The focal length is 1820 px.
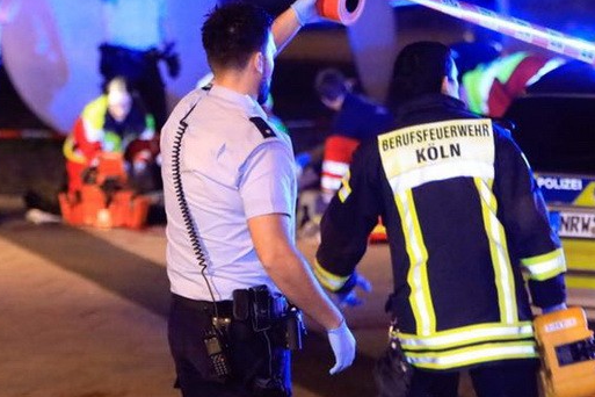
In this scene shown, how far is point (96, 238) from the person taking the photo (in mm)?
12527

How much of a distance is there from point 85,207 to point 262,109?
8.05 metres

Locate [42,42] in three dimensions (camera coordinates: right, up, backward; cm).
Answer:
(-218, 133, -1566)

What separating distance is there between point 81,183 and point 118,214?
401 mm

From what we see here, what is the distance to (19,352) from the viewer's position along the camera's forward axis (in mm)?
9111

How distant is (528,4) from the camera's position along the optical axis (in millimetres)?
25380

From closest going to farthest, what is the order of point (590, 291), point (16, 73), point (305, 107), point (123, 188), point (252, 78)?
point (252, 78)
point (590, 291)
point (123, 188)
point (16, 73)
point (305, 107)

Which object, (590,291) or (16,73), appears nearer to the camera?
(590,291)

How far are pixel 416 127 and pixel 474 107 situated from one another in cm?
533

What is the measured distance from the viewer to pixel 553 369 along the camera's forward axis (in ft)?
17.3

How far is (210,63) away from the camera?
5.01m

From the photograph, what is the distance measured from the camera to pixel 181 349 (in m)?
4.97

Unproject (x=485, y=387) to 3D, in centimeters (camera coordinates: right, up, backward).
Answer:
(56, -57, -545)

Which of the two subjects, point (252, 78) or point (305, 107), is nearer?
point (252, 78)

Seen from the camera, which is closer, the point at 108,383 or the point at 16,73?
the point at 108,383

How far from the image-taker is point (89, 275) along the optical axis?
11187 mm

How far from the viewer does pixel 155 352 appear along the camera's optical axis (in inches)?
359

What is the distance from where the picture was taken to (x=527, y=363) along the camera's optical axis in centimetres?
544

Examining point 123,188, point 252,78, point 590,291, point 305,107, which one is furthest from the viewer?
point 305,107

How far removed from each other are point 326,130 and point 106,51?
7.50 feet

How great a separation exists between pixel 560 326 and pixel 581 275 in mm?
2819

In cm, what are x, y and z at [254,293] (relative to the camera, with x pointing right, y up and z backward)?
(-11, -25, -489)

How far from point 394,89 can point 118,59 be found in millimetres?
8333
